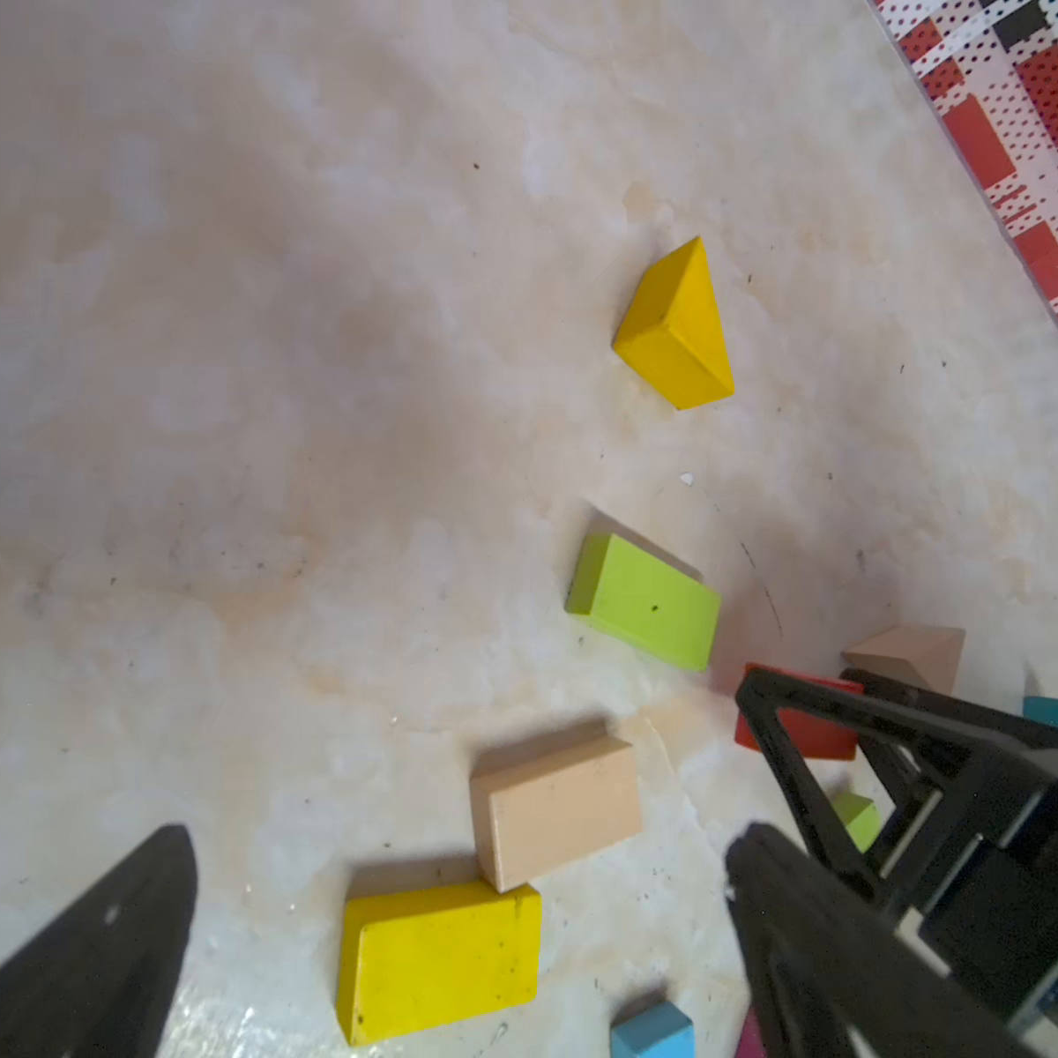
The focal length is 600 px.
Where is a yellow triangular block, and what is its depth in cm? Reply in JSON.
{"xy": [673, 346], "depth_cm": 21.9}
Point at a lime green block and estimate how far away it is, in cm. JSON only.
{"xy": [637, 597], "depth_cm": 21.5}
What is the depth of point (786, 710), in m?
0.211
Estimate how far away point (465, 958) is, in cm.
17.5
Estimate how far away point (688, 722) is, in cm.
24.2
